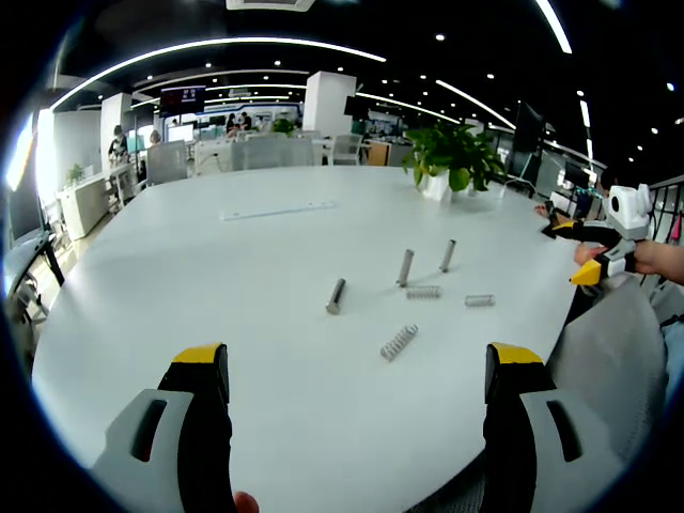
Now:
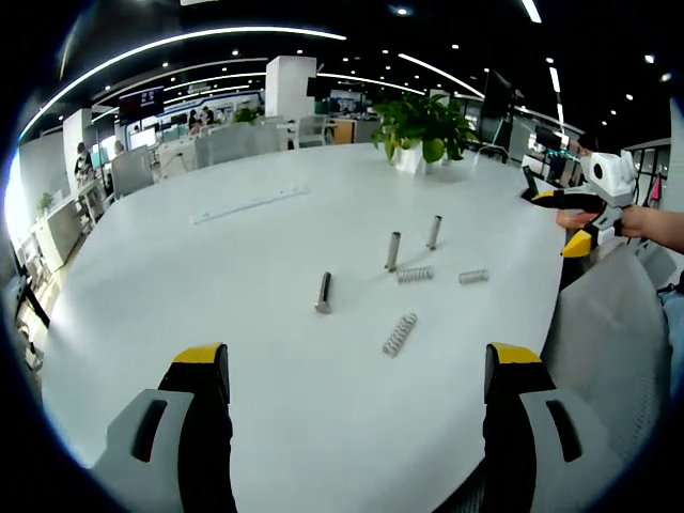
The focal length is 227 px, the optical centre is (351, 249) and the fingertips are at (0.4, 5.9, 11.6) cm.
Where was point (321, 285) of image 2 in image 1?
[334, 289]
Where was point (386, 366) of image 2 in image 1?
[385, 371]
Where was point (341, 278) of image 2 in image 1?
[354, 287]
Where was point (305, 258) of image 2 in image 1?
[323, 265]
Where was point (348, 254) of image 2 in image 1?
[363, 268]
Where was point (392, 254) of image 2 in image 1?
[404, 271]
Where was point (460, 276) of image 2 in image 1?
[466, 298]
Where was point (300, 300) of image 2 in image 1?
[311, 304]
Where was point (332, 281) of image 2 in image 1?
[345, 288]
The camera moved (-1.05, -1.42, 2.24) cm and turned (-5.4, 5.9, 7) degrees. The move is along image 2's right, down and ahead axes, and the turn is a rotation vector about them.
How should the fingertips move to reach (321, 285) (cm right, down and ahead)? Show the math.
Match in image 1: (334, 289)
Lens distortion: small
With the camera's turn undone = (334, 289) rotated by (5.4, -5.9, -7) degrees = (314, 271)
Parallax in y = 271 - 285 = -14 px
Pixels from centre = 271 - 249 = 22 px
Depth = (focal length × move down - pixels from centre × move ahead) / parallax = (227 × (-1.42) - 22 × 2.24) / (-14) = (-322.34 - 49.28) / (-14) = -371.62 / (-14) = 26.5 cm
Right of the camera = (x - centre x) × depth / focal length = (321 - 351) × 26.5 / 227 = -3.5 cm
Down from the camera = (y - centre y) × depth / focal length = (285 - 249) × 26.5 / 227 = 4.2 cm
Offset = (right, down, depth) - fingertips = (-3.5, 4.2, 26.5) - (0.4, 5.9, 11.6) = (-3.9, -1.7, 14.9) cm
Would the fingertips close on that exact spot? no
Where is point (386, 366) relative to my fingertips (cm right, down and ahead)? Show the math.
Match in image 1: (385, 371)
Lens distortion: large, but it mostly cancels out here
With the camera's turn undone = (385, 371) rotated by (5.4, -5.9, -7) degrees = (373, 340)
Parallax in y = 340 - 366 = -26 px
Pixels from centre = 340 - 249 = 91 px
Depth = (focal length × move down - pixels from centre × move ahead) / parallax = (227 × (-1.42) - 91 × 2.24) / (-26) = (-322.34 - 203.84) / (-26) = -526.18 / (-26) = 20.2 cm
Right of the camera ≈ 3.5 cm
Down from the camera ≈ 11.6 cm
Offset = (right, down, depth) - fingertips = (3.5, 11.6, 20.2) - (0.4, 5.9, 11.6) = (3.1, 5.7, 8.6) cm
Would the fingertips close on that exact spot? no
